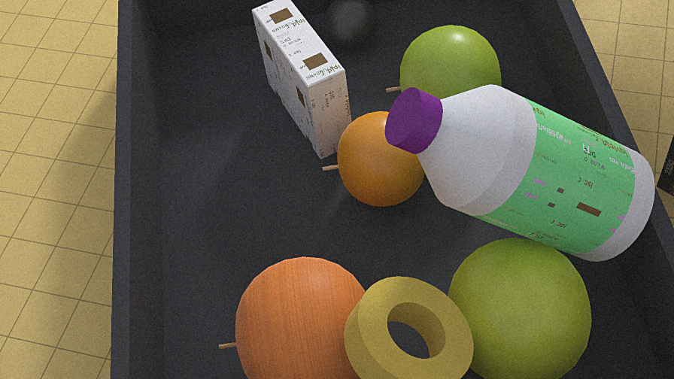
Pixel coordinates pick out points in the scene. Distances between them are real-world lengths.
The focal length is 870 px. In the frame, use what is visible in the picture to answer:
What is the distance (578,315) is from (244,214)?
9.22 inches

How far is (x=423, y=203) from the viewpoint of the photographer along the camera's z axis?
1.871ft

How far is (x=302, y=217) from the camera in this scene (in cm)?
57.3

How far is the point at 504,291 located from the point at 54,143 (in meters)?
0.362

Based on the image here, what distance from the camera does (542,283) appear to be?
438 millimetres

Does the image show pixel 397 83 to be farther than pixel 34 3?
No

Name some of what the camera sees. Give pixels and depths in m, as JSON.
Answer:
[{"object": "box", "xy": [303, 74], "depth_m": 0.546}, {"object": "bottle", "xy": [526, 168], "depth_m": 0.416}]

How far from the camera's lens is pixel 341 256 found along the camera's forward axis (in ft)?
1.811

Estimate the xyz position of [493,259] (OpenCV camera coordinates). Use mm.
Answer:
(82, 37, 453)

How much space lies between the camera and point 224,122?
0.629m

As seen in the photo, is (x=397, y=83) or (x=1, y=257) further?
(x=397, y=83)

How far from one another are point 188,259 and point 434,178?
0.201 m

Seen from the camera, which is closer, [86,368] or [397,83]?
[86,368]

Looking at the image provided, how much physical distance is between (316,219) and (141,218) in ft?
0.374

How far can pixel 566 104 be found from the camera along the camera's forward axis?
1.916ft

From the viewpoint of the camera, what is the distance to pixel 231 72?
2.158 feet

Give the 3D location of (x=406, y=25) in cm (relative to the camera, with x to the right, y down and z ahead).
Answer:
(5.3, -12.6, 66.9)

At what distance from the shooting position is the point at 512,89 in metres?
0.620
